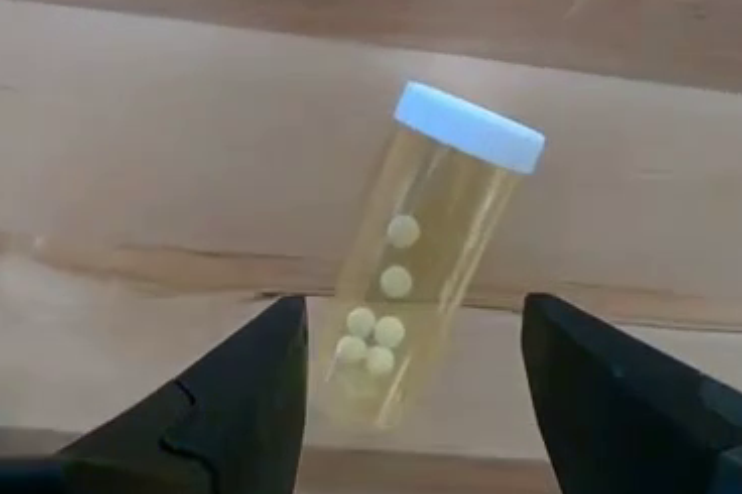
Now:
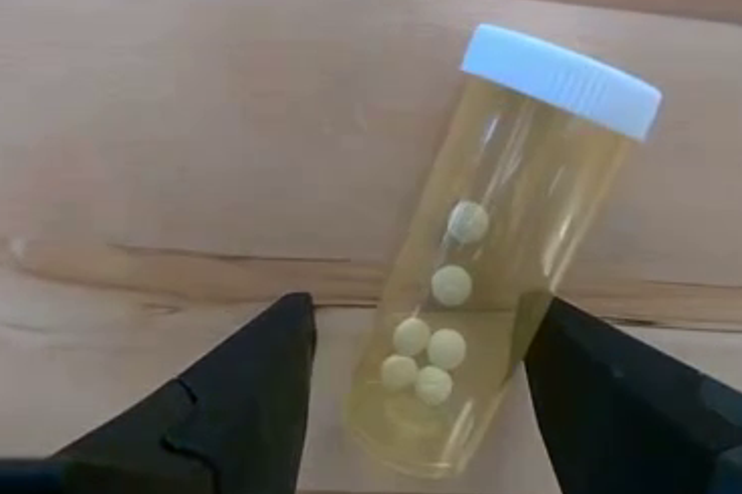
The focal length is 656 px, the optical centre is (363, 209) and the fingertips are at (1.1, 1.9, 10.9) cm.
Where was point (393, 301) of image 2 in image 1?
[345, 293]
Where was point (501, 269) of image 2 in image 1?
[429, 268]
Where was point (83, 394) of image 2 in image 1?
[95, 358]
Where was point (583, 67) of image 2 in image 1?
[485, 119]
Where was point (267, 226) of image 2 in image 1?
[240, 230]
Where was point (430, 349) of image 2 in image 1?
[376, 332]
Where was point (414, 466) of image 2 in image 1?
[358, 424]
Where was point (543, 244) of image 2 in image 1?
[459, 250]
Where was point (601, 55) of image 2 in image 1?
[502, 108]
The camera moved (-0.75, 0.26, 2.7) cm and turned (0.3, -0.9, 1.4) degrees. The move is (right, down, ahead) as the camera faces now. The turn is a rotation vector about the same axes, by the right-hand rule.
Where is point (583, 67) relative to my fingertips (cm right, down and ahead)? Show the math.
In image 1: (485, 119)
Lens distortion: small
Without the rotation = (485, 119) rotated by (-0.3, 0.9, -1.4) degrees = (493, 119)
Parallax in x = 493 - 583 = -90 px
Pixels from centre = 493 - 363 = 130 px
Depth = (focal length * move right - pixels from centre * move ahead) / parallax = (656 * (-0.75) - 130 * 2.7) / (-90) = (-492 - 351) / (-90) = -843 / (-90) = 9.4 cm
Right of the camera = (x - centre x) * depth / focal length = (583 - 363) * 9.4 / 656 = 3.2 cm
Down from the camera = (y - centre y) * depth / focal length = (67 - 209) * 9.4 / 656 = -2.0 cm
From the fingertips = (right, down, depth) - fingertips = (3.2, -2.0, 9.4) - (1.1, 1.9, 10.9) = (2.1, -3.9, -1.5) cm
Between the fingers? no
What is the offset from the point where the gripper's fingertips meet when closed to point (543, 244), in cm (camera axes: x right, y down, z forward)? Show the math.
In image 1: (459, 250)
Lens distortion: small
Without the rotation = (459, 250) rotated by (-0.3, 0.9, -1.4) degrees = (471, 251)
Parallax in x = 471 - 543 = -72 px
Pixels from centre = 471 - 363 = 108 px
Depth = (focal length * move right - pixels from centre * move ahead) / parallax = (656 * (-0.75) - 108 * 2.7) / (-72) = (-492 - 291.6) / (-72) = -783.6 / (-72) = 10.9 cm
Right of the camera = (x - centre x) * depth / focal length = (543 - 363) * 10.9 / 656 = 3.0 cm
Down from the camera = (y - centre y) * depth / focal length = (244 - 209) * 10.9 / 656 = 0.6 cm
From the fingertips = (right, down, depth) - fingertips = (3.0, 0.6, 10.9) - (1.1, 1.9, 10.9) = (1.9, -1.3, 0.0) cm
Between the fingers? maybe
